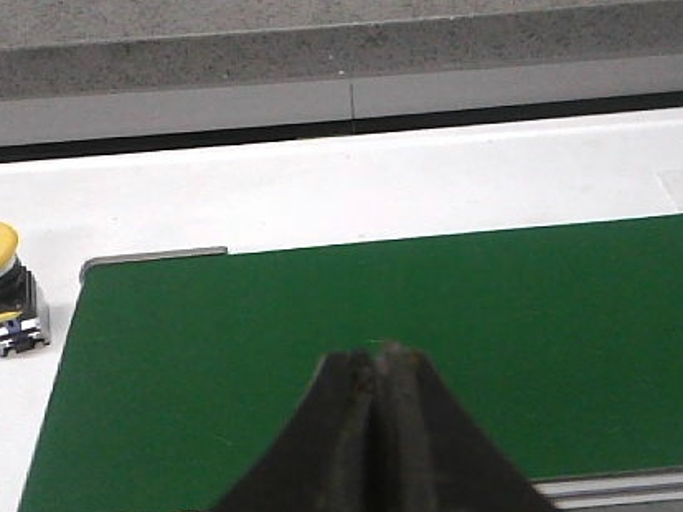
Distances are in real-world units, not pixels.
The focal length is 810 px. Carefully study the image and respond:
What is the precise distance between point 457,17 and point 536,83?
9.2cm

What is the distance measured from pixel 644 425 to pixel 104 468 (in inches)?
8.98

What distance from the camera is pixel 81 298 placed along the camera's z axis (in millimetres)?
425

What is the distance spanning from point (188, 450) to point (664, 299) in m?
0.23

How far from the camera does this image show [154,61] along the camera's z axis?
57.6 cm

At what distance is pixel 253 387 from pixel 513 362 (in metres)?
0.12

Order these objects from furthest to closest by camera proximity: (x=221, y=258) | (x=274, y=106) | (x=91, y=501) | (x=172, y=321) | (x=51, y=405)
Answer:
1. (x=274, y=106)
2. (x=221, y=258)
3. (x=172, y=321)
4. (x=51, y=405)
5. (x=91, y=501)

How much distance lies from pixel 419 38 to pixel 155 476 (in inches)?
13.98

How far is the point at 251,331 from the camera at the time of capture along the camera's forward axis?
400mm

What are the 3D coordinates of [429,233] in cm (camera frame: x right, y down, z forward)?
(5.9, -1.5, 53.9)

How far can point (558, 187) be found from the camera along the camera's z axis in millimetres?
562

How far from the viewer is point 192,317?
0.41 m

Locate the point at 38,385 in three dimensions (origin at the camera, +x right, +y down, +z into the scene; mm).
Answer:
(-171, 73, 472)

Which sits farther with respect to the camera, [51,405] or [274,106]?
[274,106]

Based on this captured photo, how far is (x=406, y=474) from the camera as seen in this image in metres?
0.08

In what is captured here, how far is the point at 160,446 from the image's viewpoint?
1.173 feet

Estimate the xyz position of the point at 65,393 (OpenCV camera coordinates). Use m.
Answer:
(-0.126, 0.063, 0.382)

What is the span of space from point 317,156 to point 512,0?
0.592ft

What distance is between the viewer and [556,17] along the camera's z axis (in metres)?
0.56

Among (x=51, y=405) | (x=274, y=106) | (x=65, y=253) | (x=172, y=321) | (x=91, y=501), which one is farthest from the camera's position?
(x=274, y=106)

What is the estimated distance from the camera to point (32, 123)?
2.020 feet

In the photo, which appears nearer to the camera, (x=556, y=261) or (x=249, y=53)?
(x=556, y=261)
